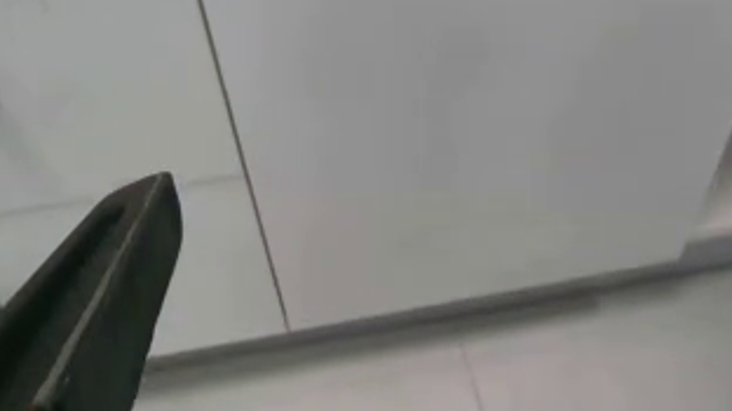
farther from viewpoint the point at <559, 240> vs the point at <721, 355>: The point at <721, 355>
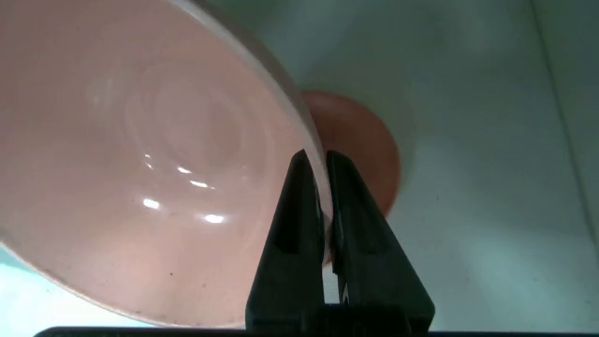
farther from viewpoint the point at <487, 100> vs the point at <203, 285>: The point at <487, 100>
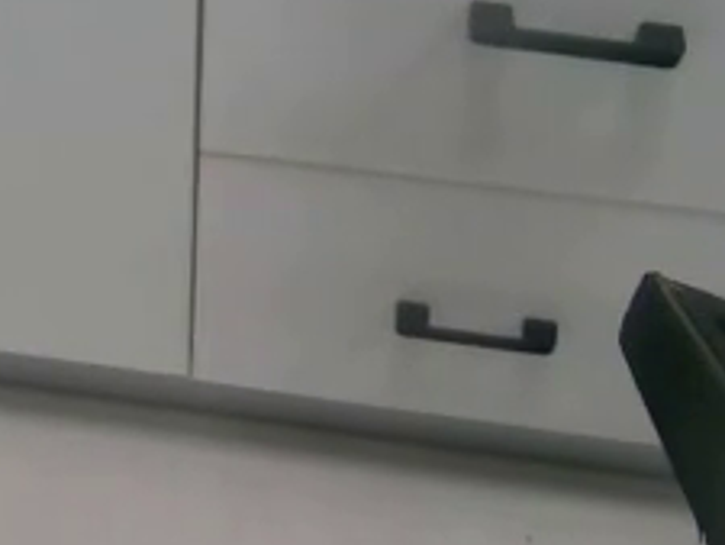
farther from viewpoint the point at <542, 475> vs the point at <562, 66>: The point at <542, 475>
